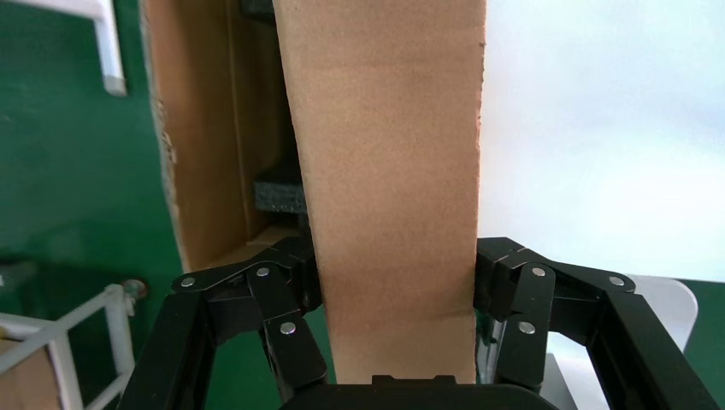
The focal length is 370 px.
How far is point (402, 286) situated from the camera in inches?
5.21

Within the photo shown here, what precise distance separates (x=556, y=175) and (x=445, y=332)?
448 mm

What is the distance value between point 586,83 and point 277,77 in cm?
42.9

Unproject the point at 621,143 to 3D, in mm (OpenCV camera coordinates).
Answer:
(339, -86, 484)

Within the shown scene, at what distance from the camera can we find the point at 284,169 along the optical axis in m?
0.579

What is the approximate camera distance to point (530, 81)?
1.555ft

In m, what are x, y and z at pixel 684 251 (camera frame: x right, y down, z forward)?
(0.453, 0.059, 0.520)

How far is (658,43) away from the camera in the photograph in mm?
435

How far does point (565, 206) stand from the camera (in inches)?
20.62

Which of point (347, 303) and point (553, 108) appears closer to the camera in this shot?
point (347, 303)

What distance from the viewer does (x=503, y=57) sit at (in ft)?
1.541

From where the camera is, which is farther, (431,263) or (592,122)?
(592,122)

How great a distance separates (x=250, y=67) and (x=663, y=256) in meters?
0.643

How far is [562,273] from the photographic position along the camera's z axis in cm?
11.9

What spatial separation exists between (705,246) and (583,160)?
21.6cm

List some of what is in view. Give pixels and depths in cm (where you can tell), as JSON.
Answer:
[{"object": "carton", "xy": [389, 179]}, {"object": "big box", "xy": [201, 171], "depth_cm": 44.2}, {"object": "black foam block", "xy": [278, 192], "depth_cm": 52.9}]

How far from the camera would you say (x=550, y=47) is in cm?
45.6
